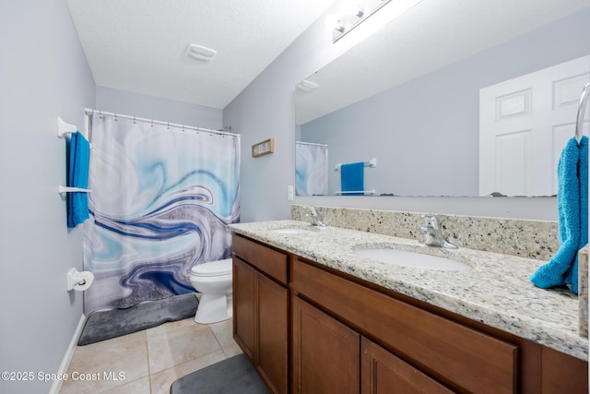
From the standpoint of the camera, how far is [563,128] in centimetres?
74

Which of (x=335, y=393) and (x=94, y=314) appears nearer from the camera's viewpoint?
(x=335, y=393)

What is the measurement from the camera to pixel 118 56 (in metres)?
2.01

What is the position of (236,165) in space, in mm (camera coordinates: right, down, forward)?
(-659, -353, 2709)

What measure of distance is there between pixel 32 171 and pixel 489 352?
1.60 m

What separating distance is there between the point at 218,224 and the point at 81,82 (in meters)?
1.61

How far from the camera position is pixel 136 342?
1.68 meters

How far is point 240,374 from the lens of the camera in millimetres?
1396

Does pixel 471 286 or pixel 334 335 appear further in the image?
pixel 334 335

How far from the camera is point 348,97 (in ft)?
4.77

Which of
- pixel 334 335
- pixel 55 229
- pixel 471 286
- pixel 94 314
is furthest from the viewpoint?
pixel 94 314

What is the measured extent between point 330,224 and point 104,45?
7.21 feet

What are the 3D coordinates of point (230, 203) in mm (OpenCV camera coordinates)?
(-715, 71, 2650)

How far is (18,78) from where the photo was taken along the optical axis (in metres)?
0.88

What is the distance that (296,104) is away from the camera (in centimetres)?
181

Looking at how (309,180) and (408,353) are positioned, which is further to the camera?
(309,180)

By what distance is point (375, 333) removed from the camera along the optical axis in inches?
26.1

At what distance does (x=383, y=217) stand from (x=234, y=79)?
2060 millimetres

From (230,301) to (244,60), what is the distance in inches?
85.5

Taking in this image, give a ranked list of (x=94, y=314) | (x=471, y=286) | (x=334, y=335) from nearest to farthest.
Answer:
(x=471, y=286) < (x=334, y=335) < (x=94, y=314)

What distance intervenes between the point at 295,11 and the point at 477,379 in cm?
195

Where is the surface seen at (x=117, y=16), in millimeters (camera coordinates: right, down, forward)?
(-1163, -1184, 1578)

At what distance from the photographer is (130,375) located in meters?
1.38
